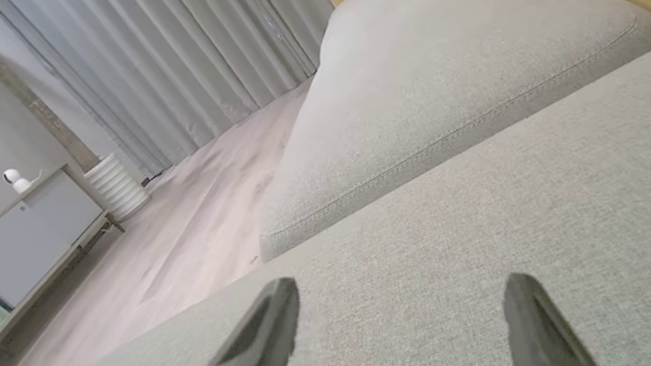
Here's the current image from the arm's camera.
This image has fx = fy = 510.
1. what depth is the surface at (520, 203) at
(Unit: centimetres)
29 centimetres
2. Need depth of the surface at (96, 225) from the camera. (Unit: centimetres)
302 centimetres
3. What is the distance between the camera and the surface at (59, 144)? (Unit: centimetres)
348 centimetres
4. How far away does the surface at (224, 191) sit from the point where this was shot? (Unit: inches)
98 inches
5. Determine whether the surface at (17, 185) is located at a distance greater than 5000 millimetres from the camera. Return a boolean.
False
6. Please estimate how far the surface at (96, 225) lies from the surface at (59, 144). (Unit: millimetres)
759 millimetres
